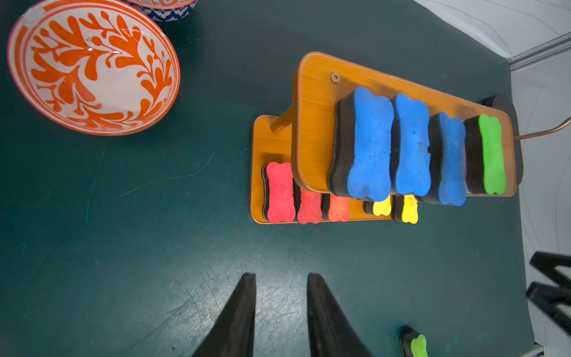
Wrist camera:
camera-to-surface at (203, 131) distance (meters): 0.25
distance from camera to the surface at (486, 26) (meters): 0.50
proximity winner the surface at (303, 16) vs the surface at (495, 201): surface at (303, 16)
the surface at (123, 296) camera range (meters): 0.21
